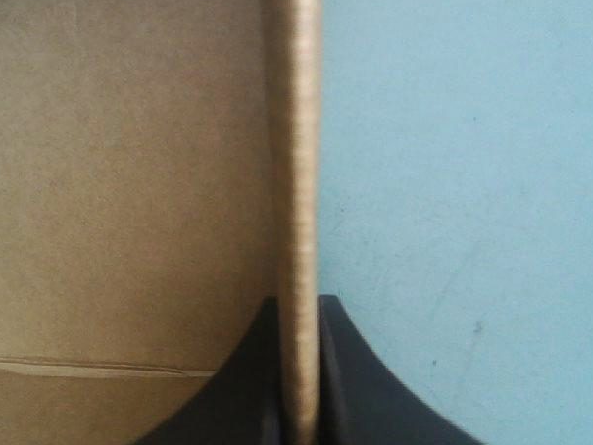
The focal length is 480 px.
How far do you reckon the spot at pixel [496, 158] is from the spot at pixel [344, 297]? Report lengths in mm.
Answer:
Around 147 mm.
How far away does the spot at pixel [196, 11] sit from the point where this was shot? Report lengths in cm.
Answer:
Around 14.5 cm.
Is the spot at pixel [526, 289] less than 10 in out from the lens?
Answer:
No.
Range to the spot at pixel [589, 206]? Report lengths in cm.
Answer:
Around 34.5 cm.
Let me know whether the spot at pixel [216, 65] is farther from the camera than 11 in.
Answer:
No.
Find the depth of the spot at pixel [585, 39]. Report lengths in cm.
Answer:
Around 36.1 cm.
